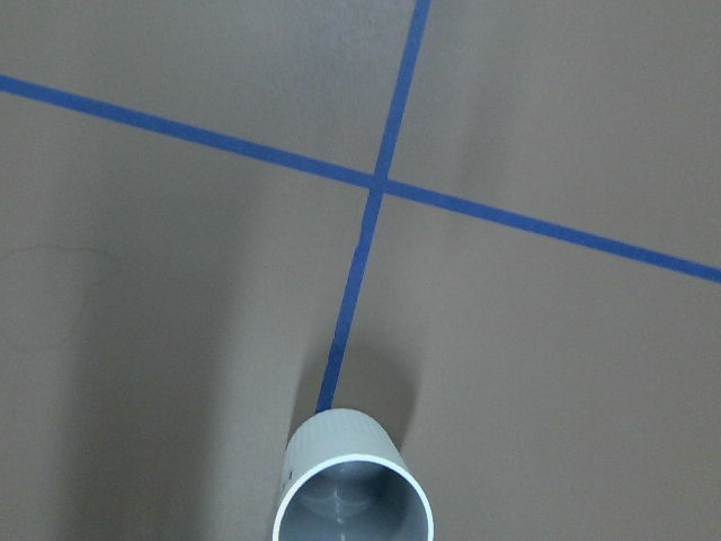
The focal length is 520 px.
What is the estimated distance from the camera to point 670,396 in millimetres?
388

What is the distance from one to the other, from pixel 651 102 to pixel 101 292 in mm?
411

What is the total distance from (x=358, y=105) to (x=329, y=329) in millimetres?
156

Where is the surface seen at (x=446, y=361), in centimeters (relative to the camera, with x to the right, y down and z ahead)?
(6.0, 6.5, 36.8)

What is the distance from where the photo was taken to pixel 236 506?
1.155 ft

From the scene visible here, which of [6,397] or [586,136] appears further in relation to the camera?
[586,136]

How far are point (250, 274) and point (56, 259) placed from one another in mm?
124

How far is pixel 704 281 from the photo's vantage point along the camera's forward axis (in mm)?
390

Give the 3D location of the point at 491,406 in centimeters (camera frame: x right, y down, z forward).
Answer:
(9.3, 9.8, 37.2)

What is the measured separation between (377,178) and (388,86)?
0.212 feet

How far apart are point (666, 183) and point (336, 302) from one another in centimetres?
26.0

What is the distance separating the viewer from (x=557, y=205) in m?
0.376

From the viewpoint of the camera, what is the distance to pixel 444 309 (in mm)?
368

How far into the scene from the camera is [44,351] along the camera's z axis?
337mm

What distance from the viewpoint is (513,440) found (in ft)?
1.228

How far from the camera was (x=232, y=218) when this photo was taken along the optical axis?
350 millimetres

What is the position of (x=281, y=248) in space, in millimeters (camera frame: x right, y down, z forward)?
(-55, -14, 354)

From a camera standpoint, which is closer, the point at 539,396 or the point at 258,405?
the point at 258,405

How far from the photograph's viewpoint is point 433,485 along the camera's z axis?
0.368 metres

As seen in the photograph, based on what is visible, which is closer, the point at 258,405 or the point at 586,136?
the point at 258,405

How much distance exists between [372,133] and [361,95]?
0.089 feet
